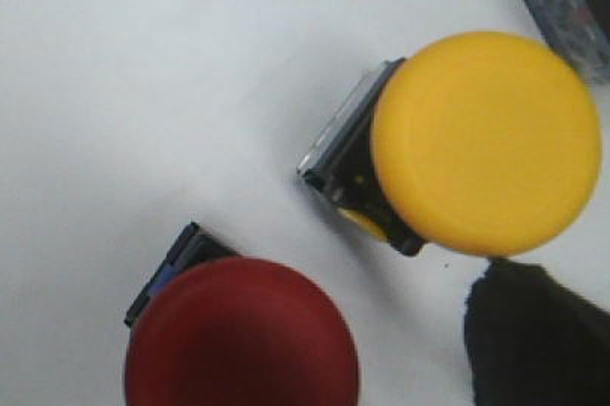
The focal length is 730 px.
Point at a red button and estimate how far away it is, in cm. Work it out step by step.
Location: (244, 363)
Edge pixels: (125, 378), (358, 378)
Size in pixels = 358 − 125 = 233 px
Actual size ≈ 3.8 cm
Depth = focal length × actual size ÷ size in pixels = 730 × 3.8 ÷ 233 = 11.9 cm
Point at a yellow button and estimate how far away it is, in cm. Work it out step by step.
Location: (487, 142)
Edge pixels: (371, 143), (600, 143)
Size in pixels = 600 − 371 = 229 px
Actual size ≈ 3.8 cm
Depth = focal length × actual size ÷ size in pixels = 730 × 3.8 ÷ 229 = 12.1 cm
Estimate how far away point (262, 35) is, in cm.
19.9
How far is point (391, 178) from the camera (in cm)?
12.5
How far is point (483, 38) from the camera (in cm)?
12.6
